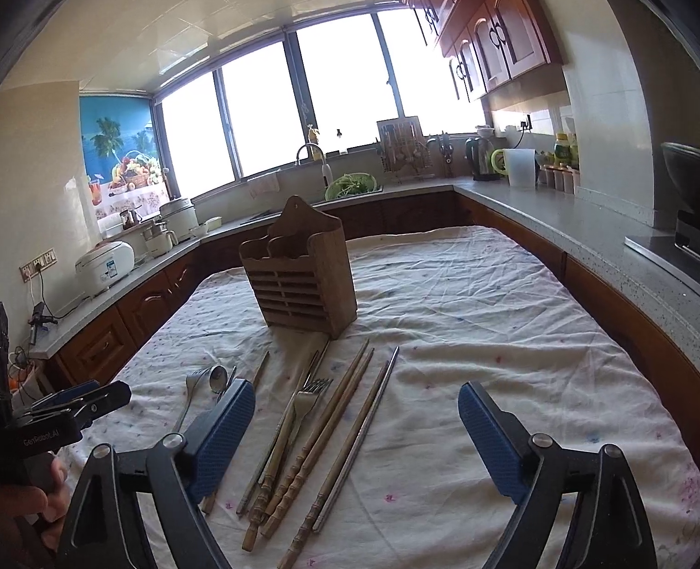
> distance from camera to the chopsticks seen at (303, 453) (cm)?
In camera coordinates, the chopsticks seen at (303, 453) has a depth of 20.8 cm.
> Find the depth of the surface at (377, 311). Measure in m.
The surface at (377, 311) lies at roughly 0.411 m from the camera.
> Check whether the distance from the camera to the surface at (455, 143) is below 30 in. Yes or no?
No
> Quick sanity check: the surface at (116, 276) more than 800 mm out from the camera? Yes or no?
Yes
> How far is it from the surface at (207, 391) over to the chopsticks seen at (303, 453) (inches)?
As the crow flies, the surface at (207, 391) to the chopsticks seen at (303, 453) is 7.1 in.
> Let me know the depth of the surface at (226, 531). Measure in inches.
Looking through the camera, the surface at (226, 531) is about 5.6 in away.
